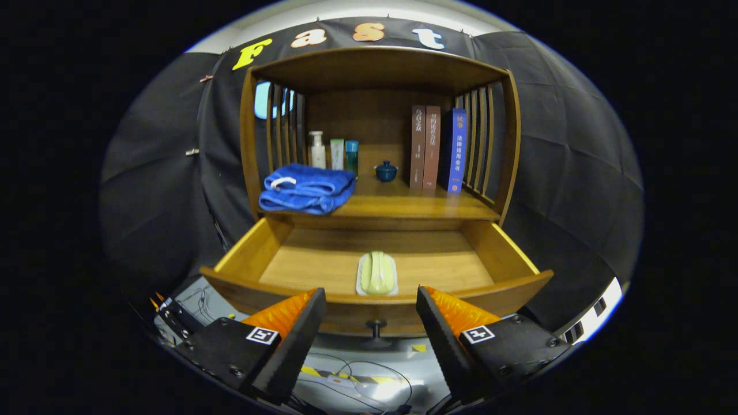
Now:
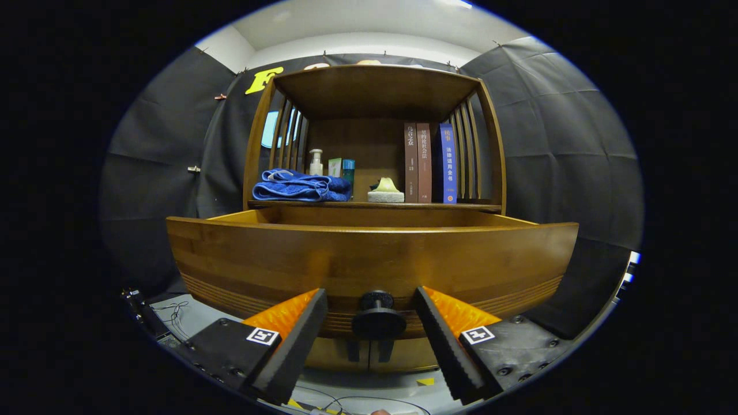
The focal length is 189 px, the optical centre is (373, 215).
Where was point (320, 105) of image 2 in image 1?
[316, 83]
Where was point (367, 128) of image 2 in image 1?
[371, 101]
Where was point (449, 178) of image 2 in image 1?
[456, 168]
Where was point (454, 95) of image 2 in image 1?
[472, 79]
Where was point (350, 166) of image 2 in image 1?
[353, 148]
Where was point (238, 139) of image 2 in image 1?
[233, 113]
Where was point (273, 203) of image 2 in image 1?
[281, 213]
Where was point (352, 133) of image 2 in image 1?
[354, 107]
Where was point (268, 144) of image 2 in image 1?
[265, 114]
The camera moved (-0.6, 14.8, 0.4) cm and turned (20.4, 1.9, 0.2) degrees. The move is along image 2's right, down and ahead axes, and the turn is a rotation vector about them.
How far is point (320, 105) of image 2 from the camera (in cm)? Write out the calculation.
In image 1: (316, 83)
Lens distortion: too large to triangulate
Depth: about 51.6 cm
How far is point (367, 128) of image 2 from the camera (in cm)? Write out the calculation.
In image 1: (371, 101)
Lens distortion: too large to triangulate
Depth: about 64.7 cm
